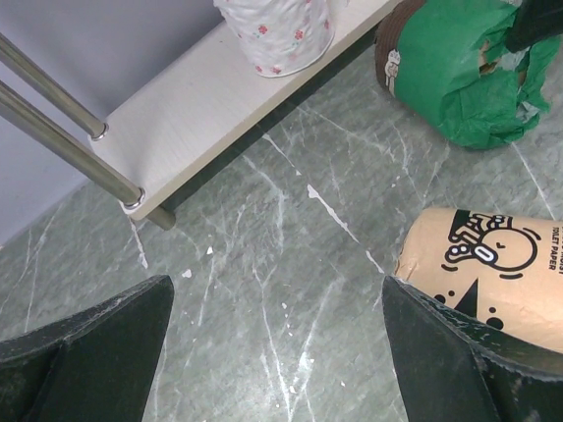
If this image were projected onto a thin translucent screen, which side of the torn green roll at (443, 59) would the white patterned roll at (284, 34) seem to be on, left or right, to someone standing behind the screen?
right

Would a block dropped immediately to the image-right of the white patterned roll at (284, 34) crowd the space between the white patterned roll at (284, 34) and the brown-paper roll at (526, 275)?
yes

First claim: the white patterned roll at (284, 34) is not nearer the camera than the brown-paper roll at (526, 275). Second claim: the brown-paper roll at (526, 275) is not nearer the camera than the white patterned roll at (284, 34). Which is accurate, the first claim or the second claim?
the first claim

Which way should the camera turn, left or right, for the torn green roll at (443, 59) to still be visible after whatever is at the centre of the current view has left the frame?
right

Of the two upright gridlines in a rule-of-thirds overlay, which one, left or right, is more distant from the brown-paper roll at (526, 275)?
left

